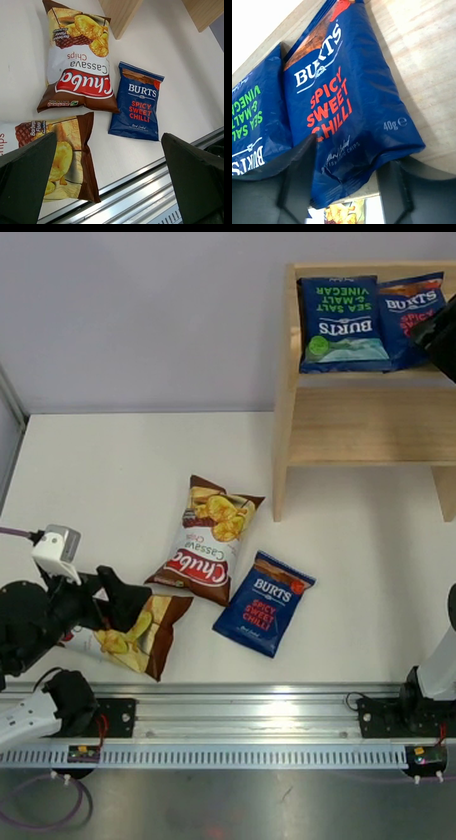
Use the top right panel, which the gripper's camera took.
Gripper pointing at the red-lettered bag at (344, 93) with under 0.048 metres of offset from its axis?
Yes
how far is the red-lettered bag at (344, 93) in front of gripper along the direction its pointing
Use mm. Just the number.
17
